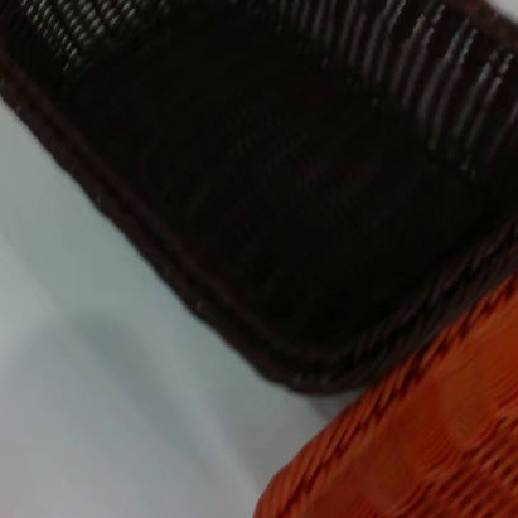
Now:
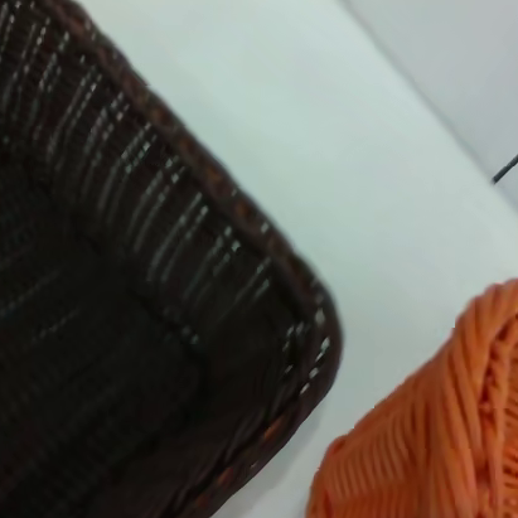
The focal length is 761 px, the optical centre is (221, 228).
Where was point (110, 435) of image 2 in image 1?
[403, 257]
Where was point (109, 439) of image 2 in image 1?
[402, 260]
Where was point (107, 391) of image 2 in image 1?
[395, 222]
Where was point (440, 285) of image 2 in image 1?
out of view
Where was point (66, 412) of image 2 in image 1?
[361, 241]
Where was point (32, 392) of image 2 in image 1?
[330, 226]
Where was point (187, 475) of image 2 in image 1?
[480, 253]
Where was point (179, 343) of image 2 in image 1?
[457, 178]
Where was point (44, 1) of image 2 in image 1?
out of view
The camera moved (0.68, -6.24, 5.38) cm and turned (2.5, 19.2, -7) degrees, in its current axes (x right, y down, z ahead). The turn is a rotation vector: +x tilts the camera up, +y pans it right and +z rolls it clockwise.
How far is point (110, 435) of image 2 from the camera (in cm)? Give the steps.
Match in image 1: (403, 257)
Lens distortion: small
Without the rotation = (403, 257) rotated by (-2.5, -19.2, 7) degrees = (138, 296)
Shift in y = 296 - 435 = -139 px
Pixels from centre = 296 - 228 = 68 px
Depth = (focal length * move down - pixels from centre * move ahead) / shift = (761 * (-6.24) - 68 * 5.38) / (-139) = (-4748.64 - 365.84) / (-139) = -5114.48 / (-139) = 36.8 cm
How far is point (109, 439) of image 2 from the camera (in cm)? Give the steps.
Match in image 1: (402, 260)
Lens distortion: small
Without the rotation = (402, 260) rotated by (-2.5, -19.2, 7) degrees = (137, 298)
Shift in y = 298 - 439 = -141 px
Pixels from centre = 298 - 228 = 70 px
Depth = (focal length * move down - pixels from centre * move ahead) / shift = (761 * (-6.24) - 70 * 5.38) / (-141) = (-4748.64 - 376.6) / (-141) = -5125.24 / (-141) = 36.3 cm
